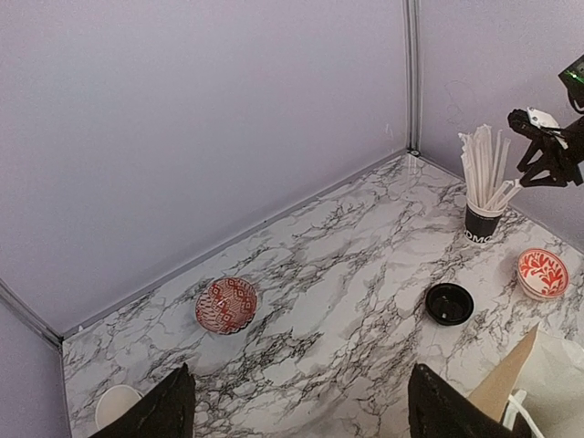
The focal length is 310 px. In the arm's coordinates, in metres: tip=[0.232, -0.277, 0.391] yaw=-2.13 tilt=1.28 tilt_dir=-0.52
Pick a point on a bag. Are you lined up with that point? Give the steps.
Bag: pixel (544, 365)
Where the gripper would land if it went straight down: below the image
Offset right in the image ≈ 0.199 m
Offset up in the image ≈ 0.028 m
Image right, in the arm's axes = (cos(yaw), sin(yaw)) = (cos(-2.13), sin(-2.13)) = (-0.531, -0.848)
Image up, in the arm's axes = (-sin(yaw), cos(yaw)) = (0.848, -0.531)
Move = offset right × image right + offset up × image up = 0.199 × (-0.531, -0.848) + 0.028 × (0.848, -0.531) = (-0.082, -0.184) m
Target = tip + move = (0.232, -0.277) + (-0.082, -0.184) = (0.150, -0.461) m
Length of the move = √((-0.082)² + (-0.184)²) = 0.201 m
Lined up (within 0.02 m)? 0.201 ≥ 0.02, so no
